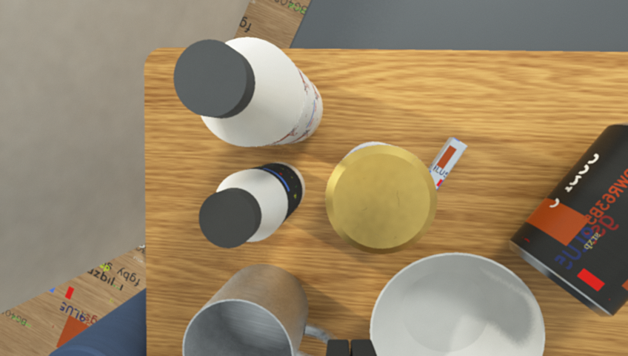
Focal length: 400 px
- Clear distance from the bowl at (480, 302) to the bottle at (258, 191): 3.3 in
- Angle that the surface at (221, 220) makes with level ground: 0 deg
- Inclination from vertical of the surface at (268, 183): 18 deg
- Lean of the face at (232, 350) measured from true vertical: 0 deg
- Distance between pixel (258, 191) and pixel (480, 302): 8.1 in
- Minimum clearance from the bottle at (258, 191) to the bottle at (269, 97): 0.6 in
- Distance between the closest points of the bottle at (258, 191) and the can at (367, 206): 1.2 in
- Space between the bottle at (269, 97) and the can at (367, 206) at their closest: 1.3 in
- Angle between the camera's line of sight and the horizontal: 81 deg
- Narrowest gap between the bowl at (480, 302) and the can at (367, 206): 1.4 in
